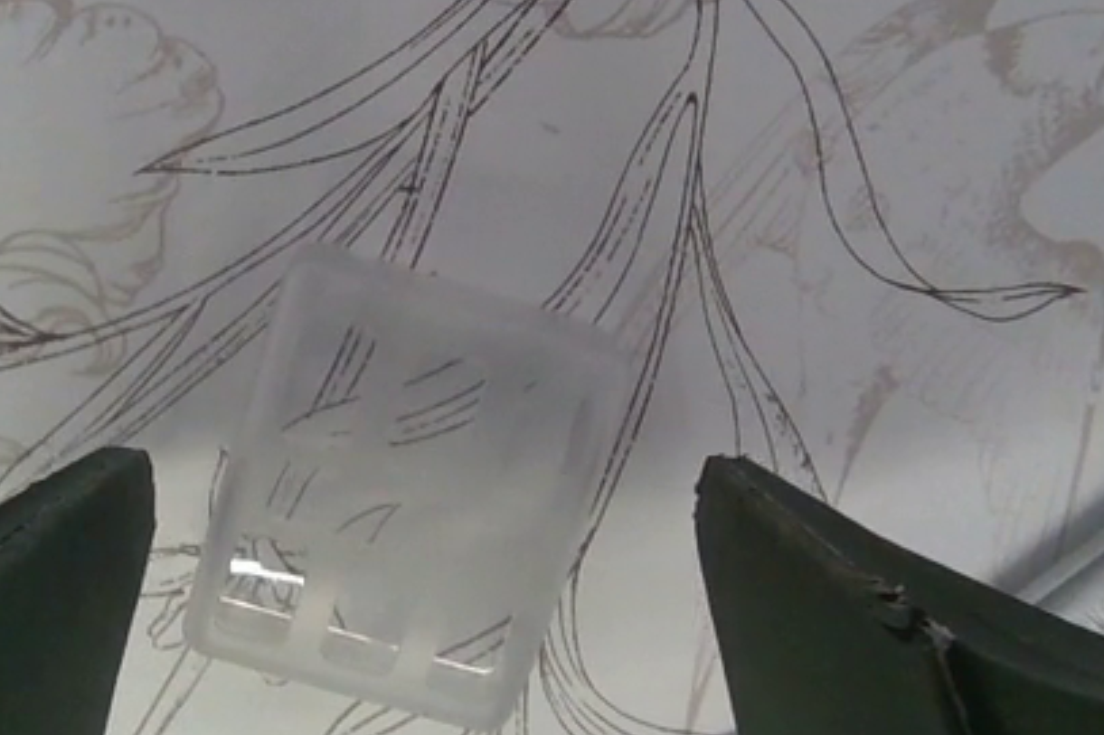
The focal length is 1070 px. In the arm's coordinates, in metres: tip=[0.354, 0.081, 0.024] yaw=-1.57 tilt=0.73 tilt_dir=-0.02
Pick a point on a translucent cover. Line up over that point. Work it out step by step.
Translucent cover: at (416, 459)
Spot straight below the gripper: (401, 453)
Offset right in the picture ≈ 0.003 m
Offset up in the picture ≈ -0.001 m
Picture right, in the arm's axes = (cos(yaw), sin(yaw)) = (cos(-1.57), sin(-1.57)) = (0.001, -1.000)
Picture up, in the arm's axes = (-sin(yaw), cos(yaw)) = (1.000, 0.001)
Move = offset right × picture right + offset up × picture up = 0.003 × (0.001, -1.000) + (-0.001) × (1.000, 0.001) = (-0.001, -0.003) m
Goal = tip + move = (0.354, 0.081) + (-0.001, -0.003) = (0.353, 0.078) m
Distance to move = √((-0.001)² + (-0.003)²) = 0.003 m
Lined up already (within 0.02 m)? 0.003 < 0.02, so yes
